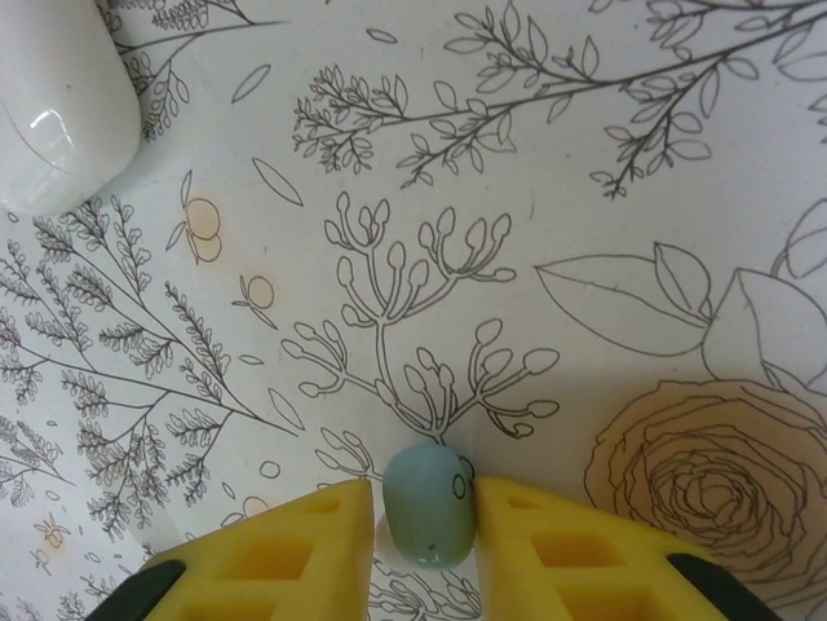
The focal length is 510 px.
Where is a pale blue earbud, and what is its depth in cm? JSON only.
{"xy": [429, 507], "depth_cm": 8.9}
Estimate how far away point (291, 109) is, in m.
0.09
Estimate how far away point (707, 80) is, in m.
0.07
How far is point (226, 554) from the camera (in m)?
0.07
